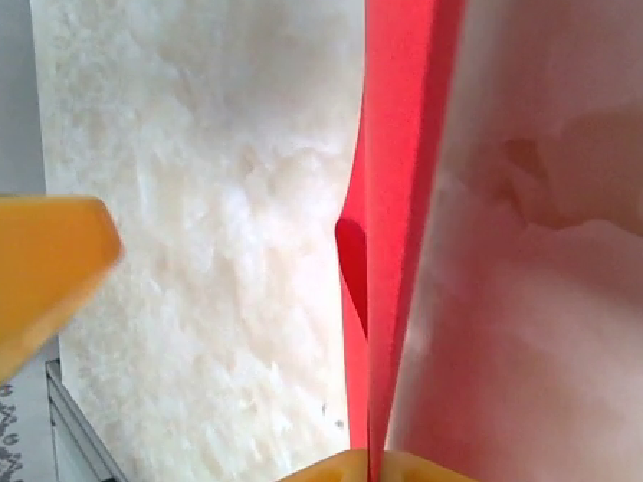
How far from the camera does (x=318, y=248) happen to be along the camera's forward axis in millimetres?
204

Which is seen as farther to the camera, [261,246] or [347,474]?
[261,246]

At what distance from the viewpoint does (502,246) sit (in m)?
0.14

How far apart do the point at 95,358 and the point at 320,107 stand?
1.167 ft

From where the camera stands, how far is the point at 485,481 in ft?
0.49

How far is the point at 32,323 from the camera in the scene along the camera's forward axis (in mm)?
119

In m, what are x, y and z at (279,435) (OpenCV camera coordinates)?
(-0.018, 0.083, 0.242)

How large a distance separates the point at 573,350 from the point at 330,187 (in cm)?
9.8

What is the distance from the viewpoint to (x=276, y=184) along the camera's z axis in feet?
0.73

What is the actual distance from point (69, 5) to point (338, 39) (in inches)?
12.09

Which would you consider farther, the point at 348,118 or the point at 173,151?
the point at 173,151

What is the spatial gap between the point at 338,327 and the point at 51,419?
1.869 feet

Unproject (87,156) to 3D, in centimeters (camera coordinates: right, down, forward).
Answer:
(-16.6, -6.0, 42.2)

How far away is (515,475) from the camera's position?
0.14 metres

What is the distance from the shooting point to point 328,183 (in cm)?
19.5

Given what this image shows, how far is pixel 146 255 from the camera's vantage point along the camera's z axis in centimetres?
34.6

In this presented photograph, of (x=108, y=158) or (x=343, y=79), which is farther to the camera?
(x=108, y=158)

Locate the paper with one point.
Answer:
[402, 131]
